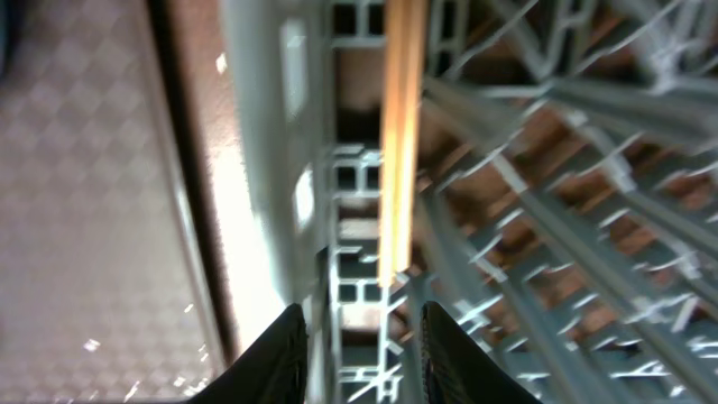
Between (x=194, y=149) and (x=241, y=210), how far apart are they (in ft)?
0.128

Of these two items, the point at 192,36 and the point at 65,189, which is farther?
the point at 65,189

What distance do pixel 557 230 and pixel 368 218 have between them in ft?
0.293

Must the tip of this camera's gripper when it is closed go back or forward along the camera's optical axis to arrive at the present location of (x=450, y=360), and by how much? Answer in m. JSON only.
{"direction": "back", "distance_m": 0.029}

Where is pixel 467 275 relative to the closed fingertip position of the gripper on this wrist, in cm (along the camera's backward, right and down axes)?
(-2.1, 3.6, -1.1)

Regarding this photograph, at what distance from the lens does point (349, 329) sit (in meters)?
0.229

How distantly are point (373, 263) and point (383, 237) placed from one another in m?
0.027

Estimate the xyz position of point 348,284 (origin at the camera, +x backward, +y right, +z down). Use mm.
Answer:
(-195, -4, 45)

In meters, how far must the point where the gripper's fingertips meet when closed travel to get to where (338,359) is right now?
0.140

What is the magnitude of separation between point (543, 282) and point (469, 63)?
0.454 feet

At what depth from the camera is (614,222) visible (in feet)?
0.656

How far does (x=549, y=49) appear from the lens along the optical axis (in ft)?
0.483

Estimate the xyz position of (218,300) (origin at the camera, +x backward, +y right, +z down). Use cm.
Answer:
(-22.0, -8.3, 6.1)

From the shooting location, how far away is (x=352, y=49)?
6.28 inches

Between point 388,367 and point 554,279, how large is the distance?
0.113m

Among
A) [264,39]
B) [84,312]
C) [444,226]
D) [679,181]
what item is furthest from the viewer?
[84,312]

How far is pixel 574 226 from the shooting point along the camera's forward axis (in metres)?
0.144

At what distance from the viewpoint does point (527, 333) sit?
6.69 inches

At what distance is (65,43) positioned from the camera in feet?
0.515

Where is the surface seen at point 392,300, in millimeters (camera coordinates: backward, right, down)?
(-200, 20, 55)

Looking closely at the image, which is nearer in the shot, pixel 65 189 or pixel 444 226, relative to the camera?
pixel 444 226

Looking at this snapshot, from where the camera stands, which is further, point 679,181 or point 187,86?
point 679,181

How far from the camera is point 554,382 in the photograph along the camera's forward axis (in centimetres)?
14.7

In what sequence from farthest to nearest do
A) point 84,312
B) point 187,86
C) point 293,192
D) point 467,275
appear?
point 84,312 → point 187,86 → point 467,275 → point 293,192

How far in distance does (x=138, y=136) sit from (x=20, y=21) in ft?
0.203

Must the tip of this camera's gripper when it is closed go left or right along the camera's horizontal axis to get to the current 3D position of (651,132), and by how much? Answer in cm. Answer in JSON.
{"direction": "right", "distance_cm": 8.3}

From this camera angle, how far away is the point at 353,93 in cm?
16.8
